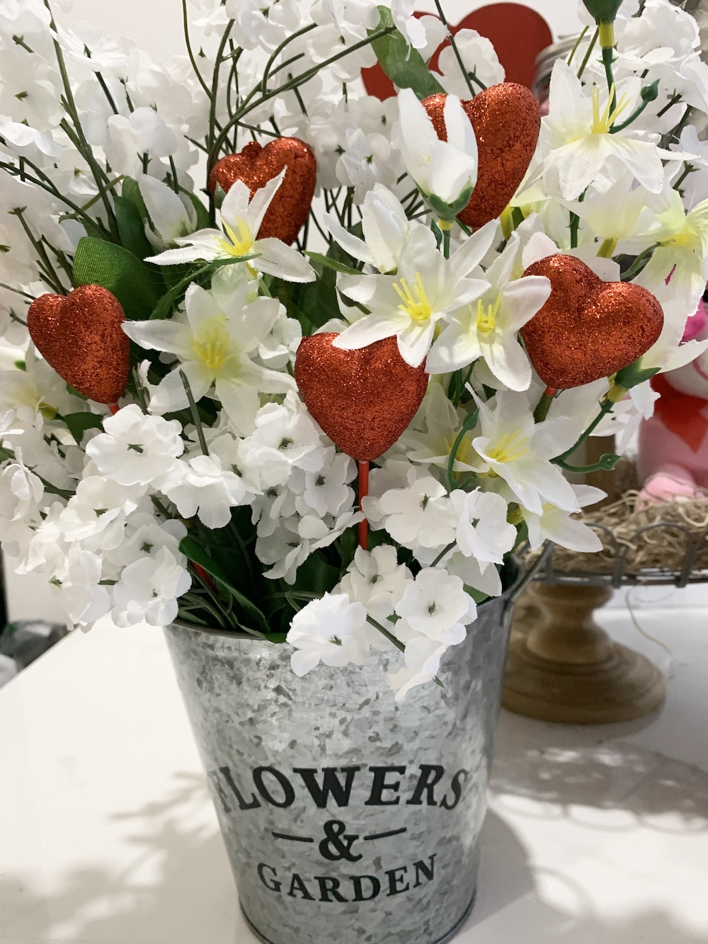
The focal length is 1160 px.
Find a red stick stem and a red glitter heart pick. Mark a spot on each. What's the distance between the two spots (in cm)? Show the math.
Red stick stem: pixel (362, 496), depth: about 46.5 cm
Red glitter heart pick: pixel (495, 144), depth: about 43.3 cm
Offset in the image plane: about 14.1 cm
Depth offset = 46.5 - 43.3 = 3.2 cm
Total distance = sqrt(offset in the image plane^2 + depth offset^2) = sqrt(14.1^2 + 3.2^2) = 14.5 cm
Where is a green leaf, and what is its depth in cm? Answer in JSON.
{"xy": [188, 280], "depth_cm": 44.3}
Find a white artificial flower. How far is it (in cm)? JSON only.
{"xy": [215, 354], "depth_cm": 45.7}
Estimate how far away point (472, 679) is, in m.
0.540
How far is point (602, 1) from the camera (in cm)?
42.4
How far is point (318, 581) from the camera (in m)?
0.498
